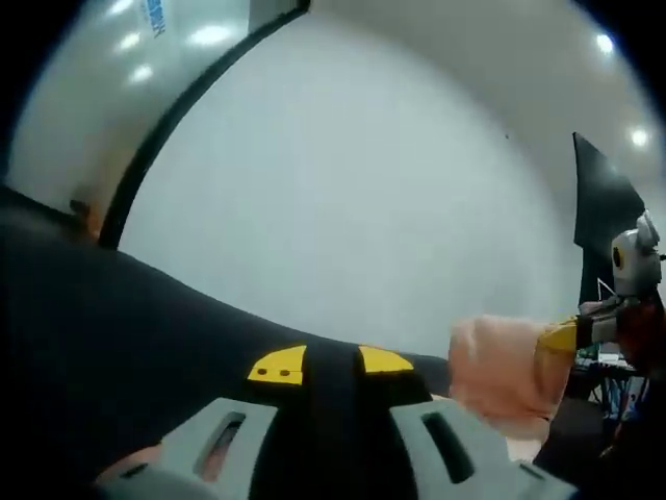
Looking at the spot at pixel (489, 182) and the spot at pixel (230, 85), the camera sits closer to the spot at pixel (230, 85).
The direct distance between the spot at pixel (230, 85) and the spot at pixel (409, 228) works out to 83.4 cm.
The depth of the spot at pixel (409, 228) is 73.6 cm.
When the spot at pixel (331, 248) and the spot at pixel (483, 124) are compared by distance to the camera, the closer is the spot at pixel (331, 248).
